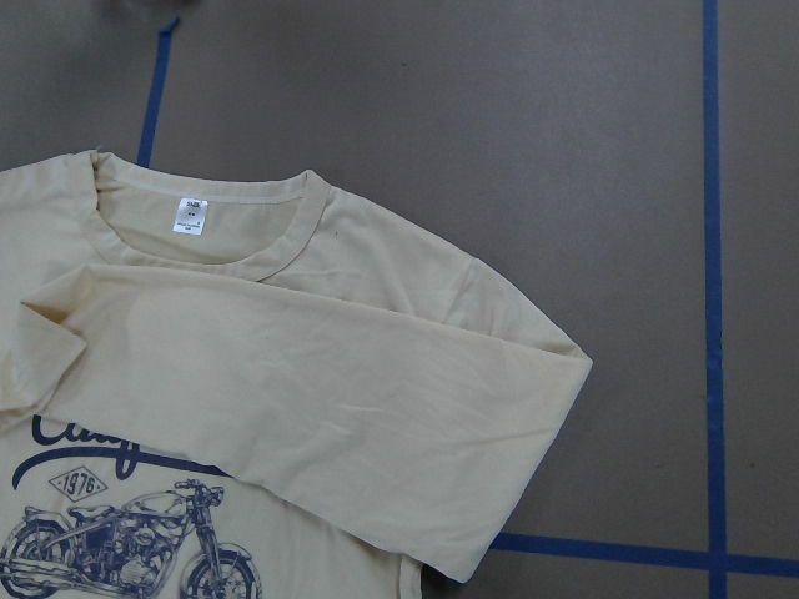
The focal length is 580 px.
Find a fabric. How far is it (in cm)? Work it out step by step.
Location: (390, 389)
Edge pixels: (201, 470), (335, 187)
Size in the image = sqrt((335 - 201)^2 + (470 - 187)^2) = 313 px
Real size: about 20.7 cm
Depth = focal length * real size / size in the image = 580 * 20.7 / 313 = 38.4 cm
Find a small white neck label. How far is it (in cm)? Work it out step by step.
Location: (190, 219)
Edge pixels: (187, 233), (194, 199)
Size in the image = sqrt((194 - 187)^2 + (233 - 199)^2) = 35 px
Real size: about 2.5 cm
Depth = focal length * real size / size in the image = 580 * 2.5 / 35 = 41.4 cm
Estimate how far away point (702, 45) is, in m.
0.406
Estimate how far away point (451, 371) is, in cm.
36.6
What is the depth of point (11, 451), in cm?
38.5
